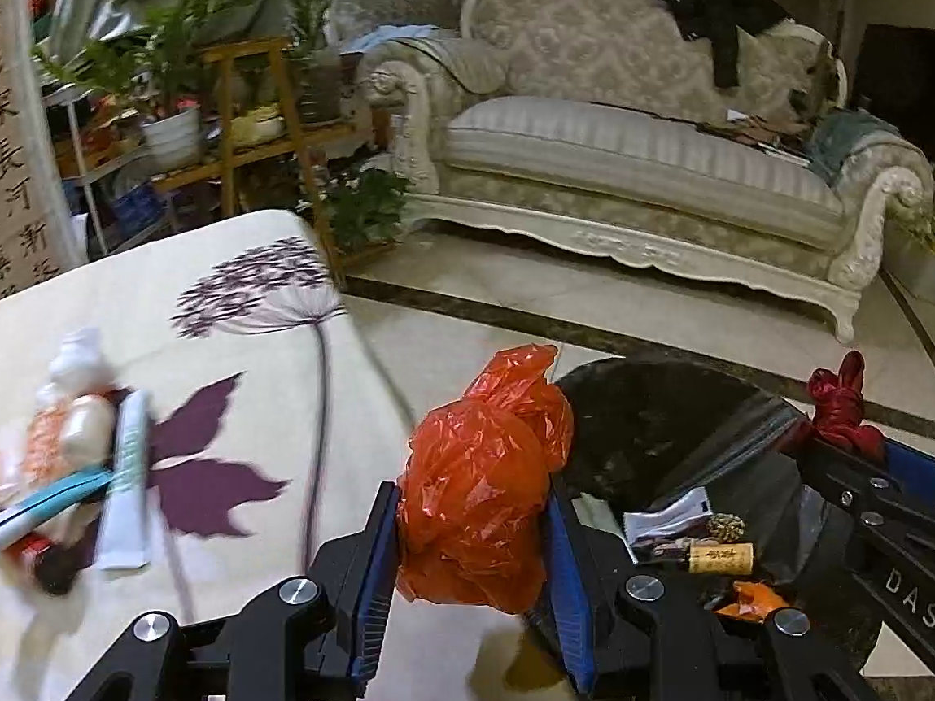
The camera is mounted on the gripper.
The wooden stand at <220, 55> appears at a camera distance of 0.849 m.
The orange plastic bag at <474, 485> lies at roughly 0.104 m from the camera.
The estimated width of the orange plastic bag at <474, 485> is 0.032 m.
